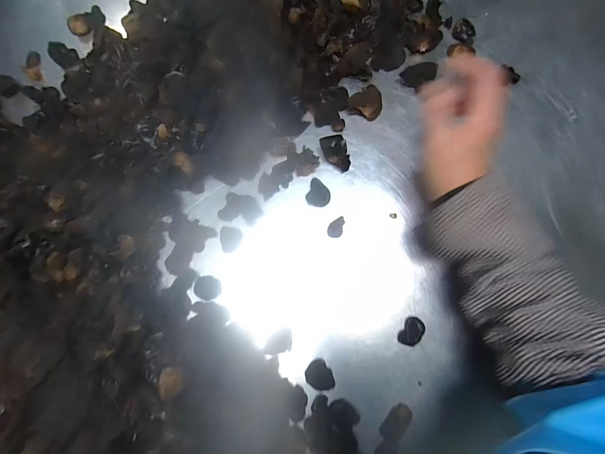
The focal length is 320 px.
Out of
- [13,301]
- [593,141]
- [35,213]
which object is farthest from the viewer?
[593,141]

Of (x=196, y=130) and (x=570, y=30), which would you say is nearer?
(x=196, y=130)

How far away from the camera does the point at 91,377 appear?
308mm

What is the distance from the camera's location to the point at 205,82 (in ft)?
1.269

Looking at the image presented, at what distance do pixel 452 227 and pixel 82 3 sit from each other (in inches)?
23.92

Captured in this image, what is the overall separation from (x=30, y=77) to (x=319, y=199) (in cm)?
43.8

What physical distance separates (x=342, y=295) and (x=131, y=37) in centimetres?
44.3

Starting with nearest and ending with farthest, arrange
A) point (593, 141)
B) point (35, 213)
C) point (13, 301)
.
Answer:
point (13, 301) < point (35, 213) < point (593, 141)

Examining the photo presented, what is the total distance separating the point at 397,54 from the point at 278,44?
16.9cm

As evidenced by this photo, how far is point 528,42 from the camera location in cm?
44.8

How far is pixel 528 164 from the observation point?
42.7 cm

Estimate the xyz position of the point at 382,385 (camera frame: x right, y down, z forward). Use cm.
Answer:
(9.7, 19.3, 38.6)

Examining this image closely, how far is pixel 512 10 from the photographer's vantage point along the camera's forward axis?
45.7 cm

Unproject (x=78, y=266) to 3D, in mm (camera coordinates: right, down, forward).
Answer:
(-261, 46, 370)

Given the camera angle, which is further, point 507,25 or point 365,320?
point 507,25

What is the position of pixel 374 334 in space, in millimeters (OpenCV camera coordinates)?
(90, 136, 398)

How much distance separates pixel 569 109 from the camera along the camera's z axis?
0.432 meters

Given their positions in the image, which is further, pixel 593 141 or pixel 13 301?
pixel 593 141

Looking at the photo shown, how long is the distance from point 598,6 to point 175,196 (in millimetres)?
652

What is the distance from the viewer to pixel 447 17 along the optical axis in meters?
0.453

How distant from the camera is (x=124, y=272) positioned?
0.392m

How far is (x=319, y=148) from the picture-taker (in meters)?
0.435

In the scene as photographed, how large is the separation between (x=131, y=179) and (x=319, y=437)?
383mm
